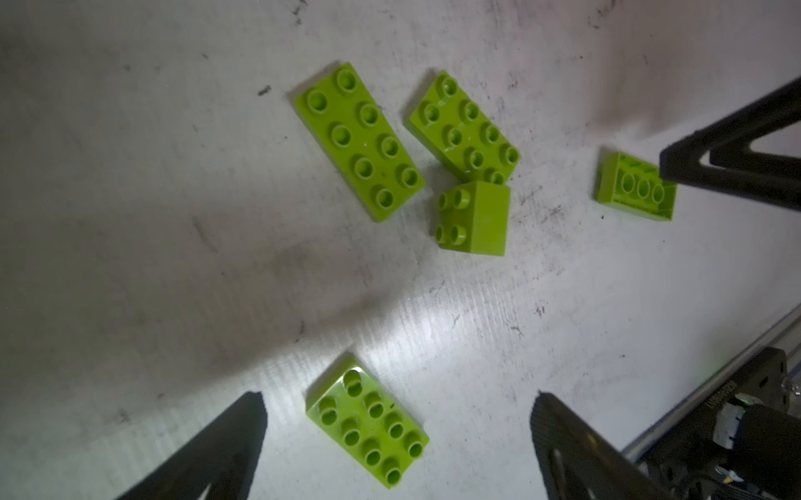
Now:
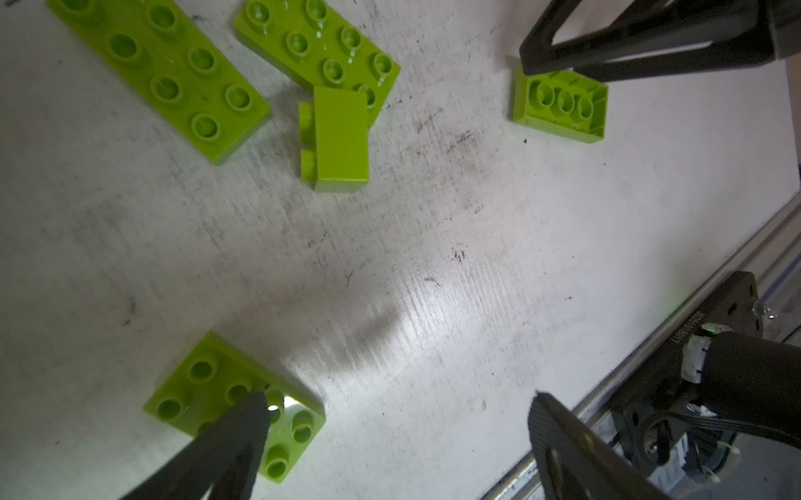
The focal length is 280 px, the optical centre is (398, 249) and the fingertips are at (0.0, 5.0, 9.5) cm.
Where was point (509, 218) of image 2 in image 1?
[582, 281]
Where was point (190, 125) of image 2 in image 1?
[374, 196]
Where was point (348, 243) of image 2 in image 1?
[458, 291]
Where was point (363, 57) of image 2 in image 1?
[496, 147]
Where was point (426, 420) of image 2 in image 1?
[497, 450]
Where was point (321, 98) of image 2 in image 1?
[481, 190]
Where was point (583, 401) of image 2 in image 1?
[625, 450]
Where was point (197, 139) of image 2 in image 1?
[377, 207]
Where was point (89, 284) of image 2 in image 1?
[276, 308]
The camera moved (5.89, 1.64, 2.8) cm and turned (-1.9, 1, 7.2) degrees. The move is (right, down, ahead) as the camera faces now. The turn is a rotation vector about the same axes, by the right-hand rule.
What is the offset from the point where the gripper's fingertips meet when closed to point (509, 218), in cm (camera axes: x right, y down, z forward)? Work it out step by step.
In image 1: (582, 281)
Lens distortion: small
With the camera's turn undone = (582, 281) rotated by (1.9, -1, -7.2) degrees = (577, 249)
Parallax in x = 577 − 509 = 68 px
Pixels from centre = 577 − 398 = 179 px
Depth = (focal length × move right − pixels from centre × move ahead) / parallax = (280 × 5.89 − 179 × 2.8) / 68 = (1649.2 − 501.2) / 68 = 1148 / 68 = 16.9 cm
Right of the camera = (x − centre x) × depth / focal length = (509 − 398) × 16.9 / 280 = 6.7 cm
Down from the camera = (y − centre y) × depth / focal length = (218 − 249) × 16.9 / 280 = -1.9 cm
From the fingertips = (right, down, depth) − fingertips = (6.7, -1.9, 16.9) − (0.0, 5.0, 9.5) = (6.7, -6.9, 7.4) cm
Between the fingers? no
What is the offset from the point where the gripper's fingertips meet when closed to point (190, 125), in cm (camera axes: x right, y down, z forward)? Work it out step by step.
In image 1: (374, 196)
Lens distortion: small
With the camera's turn undone = (374, 196) rotated by (1.9, -1, -7.2) degrees = (362, 190)
Parallax in x = 362 − 190 = 172 px
Pixels from centre = 362 − 398 = -36 px
Depth = (focal length × move right − pixels from centre × move ahead) / parallax = (280 × 5.89 − (-36) × 2.8) / 172 = (1649.2 − (-100.8)) / 172 = 1750 / 172 = 10.2 cm
Right of the camera ≈ -7.6 cm
Down from the camera ≈ -4.3 cm
From the fingertips = (right, down, depth) − fingertips = (-7.6, -4.3, 10.2) − (0.0, 5.0, 9.5) = (-7.6, -9.3, 0.7) cm
Between the fingers? no
